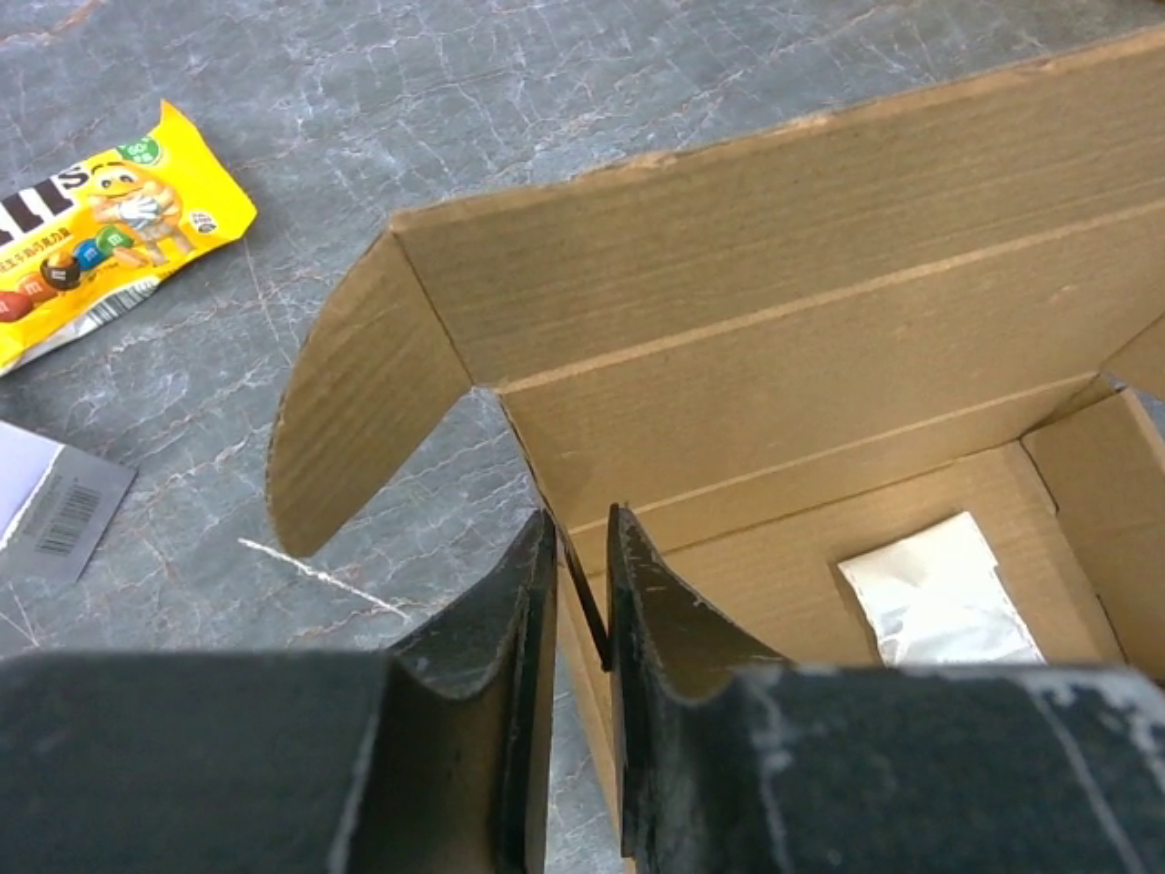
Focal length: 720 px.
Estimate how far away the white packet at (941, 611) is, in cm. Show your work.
Physical span: about 4.8 cm
Edges: (876, 642), (1001, 583)
Span in the image = sqrt((1001 - 876)^2 + (642 - 583)^2) = 138 px
Depth = focal length * physical span / span in the image = 720 * 4.8 / 138 = 25.0 cm
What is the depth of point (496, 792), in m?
0.058
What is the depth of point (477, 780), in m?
0.054
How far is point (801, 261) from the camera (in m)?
0.111
